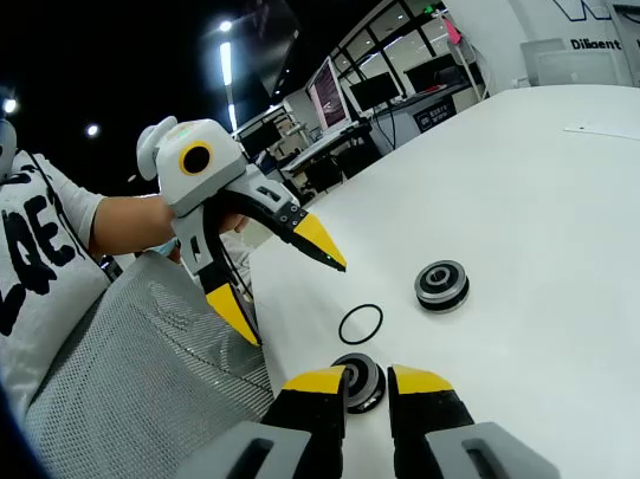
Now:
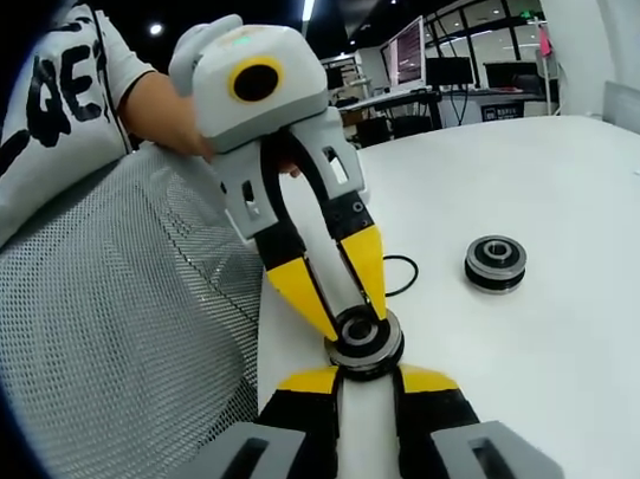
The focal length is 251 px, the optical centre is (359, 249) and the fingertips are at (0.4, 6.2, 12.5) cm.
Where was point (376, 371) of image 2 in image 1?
[365, 405]
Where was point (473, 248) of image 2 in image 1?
[419, 282]
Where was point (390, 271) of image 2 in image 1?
[360, 320]
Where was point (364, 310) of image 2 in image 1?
[347, 358]
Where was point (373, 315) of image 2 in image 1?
[354, 360]
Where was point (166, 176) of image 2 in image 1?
[150, 287]
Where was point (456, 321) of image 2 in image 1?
[421, 345]
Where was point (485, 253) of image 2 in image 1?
[429, 283]
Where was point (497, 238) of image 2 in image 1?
[436, 265]
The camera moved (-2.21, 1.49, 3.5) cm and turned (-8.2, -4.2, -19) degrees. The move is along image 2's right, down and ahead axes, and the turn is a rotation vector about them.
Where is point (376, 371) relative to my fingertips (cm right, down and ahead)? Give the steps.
Match in image 1: (365, 405)
Lens distortion: too large to triangulate
Estimated depth ~ 11.6 cm
Right of the camera ~ 0.9 cm
Down from the camera ~ 6.2 cm
From the fingertips = (right, down, depth) - fingertips = (0.9, 6.2, 11.6) - (0.4, 6.2, 12.5) = (0.5, 0.0, -0.9) cm
Between the fingers? yes
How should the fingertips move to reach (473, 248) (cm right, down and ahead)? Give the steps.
Match in image 1: (419, 282)
Lens distortion: too large to triangulate
Estimated depth ~ 15.8 cm
Right of the camera ~ 7.8 cm
Down from the camera ~ 0.0 cm
From the fingertips = (right, down, depth) - fingertips = (7.8, 0.0, 15.8) - (0.4, 6.2, 12.5) = (7.4, -6.2, 3.3) cm
Between the fingers? no
